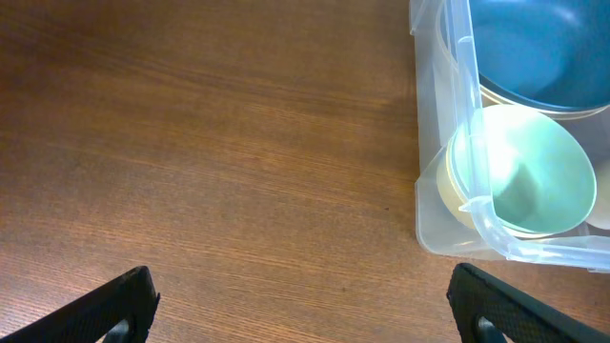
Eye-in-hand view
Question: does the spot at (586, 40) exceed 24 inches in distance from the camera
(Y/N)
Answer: N.

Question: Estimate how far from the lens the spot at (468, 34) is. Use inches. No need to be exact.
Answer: Roughly 9 inches.

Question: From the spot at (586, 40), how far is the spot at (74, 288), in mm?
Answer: Roughly 590 millimetres.

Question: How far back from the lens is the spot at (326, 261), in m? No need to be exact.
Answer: Roughly 0.29 metres.

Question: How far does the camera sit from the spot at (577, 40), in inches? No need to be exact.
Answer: Roughly 14 inches.

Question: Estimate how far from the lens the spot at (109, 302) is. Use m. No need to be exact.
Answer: Roughly 0.07 metres.

